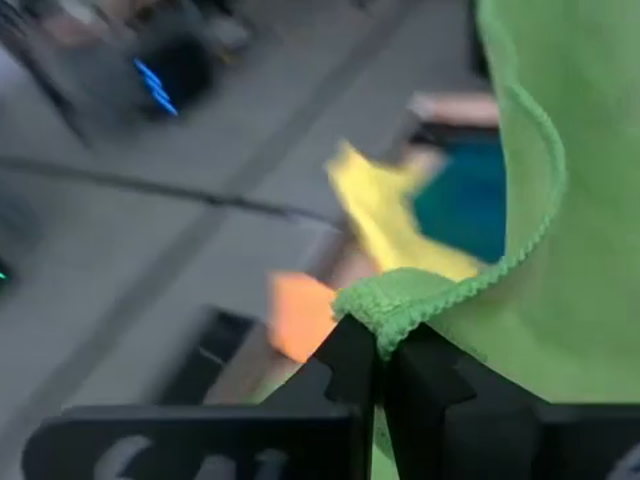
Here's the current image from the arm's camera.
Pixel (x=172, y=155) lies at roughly 305 cm from the camera.
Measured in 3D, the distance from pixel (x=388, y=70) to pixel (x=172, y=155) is 168 cm.
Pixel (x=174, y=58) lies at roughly 339 cm from the camera.
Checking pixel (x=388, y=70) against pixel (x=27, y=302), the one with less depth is pixel (x=27, y=302).
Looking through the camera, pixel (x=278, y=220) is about 222 cm away.
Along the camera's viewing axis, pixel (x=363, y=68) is 330 cm out.
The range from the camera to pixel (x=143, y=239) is 241 cm.
